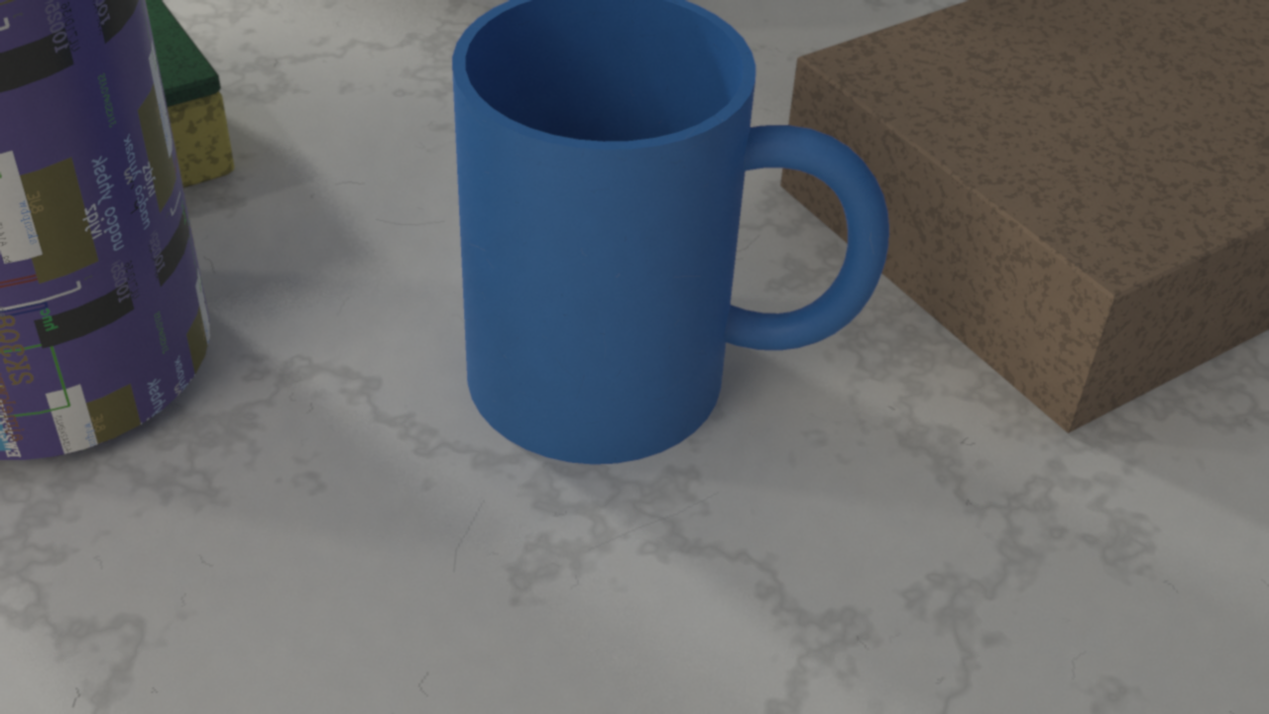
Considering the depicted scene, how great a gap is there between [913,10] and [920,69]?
0.13 metres

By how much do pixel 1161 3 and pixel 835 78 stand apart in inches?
4.70

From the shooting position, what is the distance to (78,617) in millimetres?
344

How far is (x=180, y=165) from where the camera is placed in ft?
1.49

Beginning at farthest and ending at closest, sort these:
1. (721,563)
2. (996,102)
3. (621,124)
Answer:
(996,102) → (621,124) → (721,563)

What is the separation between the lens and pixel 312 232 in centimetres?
45.0

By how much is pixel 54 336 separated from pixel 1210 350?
30.3 centimetres

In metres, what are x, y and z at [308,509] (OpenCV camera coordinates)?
(-0.080, 0.037, 0.371)

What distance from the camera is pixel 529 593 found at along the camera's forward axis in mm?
355

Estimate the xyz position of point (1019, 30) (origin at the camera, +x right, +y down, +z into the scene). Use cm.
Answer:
(11.7, -10.0, 45.9)

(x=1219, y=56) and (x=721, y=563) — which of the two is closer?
(x=721, y=563)

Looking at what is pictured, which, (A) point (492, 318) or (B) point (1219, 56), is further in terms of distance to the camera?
(B) point (1219, 56)

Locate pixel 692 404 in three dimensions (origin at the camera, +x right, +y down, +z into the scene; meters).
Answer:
(0.015, 0.012, 0.386)

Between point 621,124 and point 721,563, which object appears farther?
point 621,124

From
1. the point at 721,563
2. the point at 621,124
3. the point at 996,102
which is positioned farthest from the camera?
the point at 996,102

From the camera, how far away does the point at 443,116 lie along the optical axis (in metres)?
0.50

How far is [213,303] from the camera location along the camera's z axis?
42.5cm

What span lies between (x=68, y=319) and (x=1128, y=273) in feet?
0.84

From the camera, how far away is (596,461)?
38.5 centimetres

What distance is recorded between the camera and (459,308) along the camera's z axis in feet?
1.40

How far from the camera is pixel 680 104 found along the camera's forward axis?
0.38 m

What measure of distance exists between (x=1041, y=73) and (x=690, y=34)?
12.9cm
